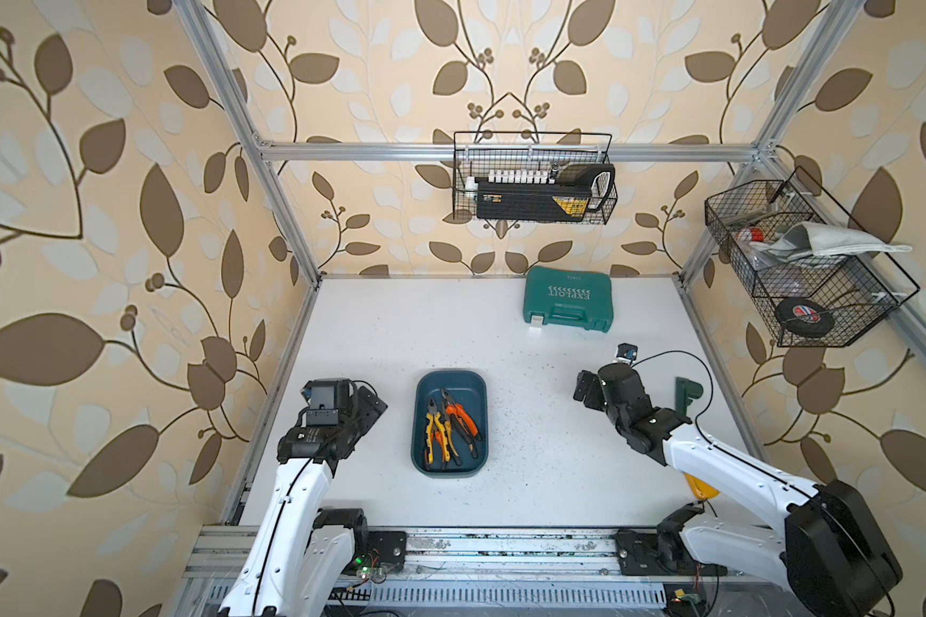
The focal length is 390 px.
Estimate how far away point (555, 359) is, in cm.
104.0
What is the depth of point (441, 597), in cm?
71.1
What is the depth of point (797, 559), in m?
0.427
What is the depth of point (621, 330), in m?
1.112
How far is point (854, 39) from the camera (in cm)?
73.9
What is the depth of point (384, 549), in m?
0.751
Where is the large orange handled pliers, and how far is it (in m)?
(460, 417), 0.917 m
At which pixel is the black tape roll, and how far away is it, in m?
(804, 318), 0.732 m
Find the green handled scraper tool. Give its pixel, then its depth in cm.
(686, 391), 95.9 cm
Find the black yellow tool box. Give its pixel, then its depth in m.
(567, 199), 0.853 m
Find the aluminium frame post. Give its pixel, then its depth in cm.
(837, 15), 72.2 cm
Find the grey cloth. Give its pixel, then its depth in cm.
(807, 239), 64.9 cm
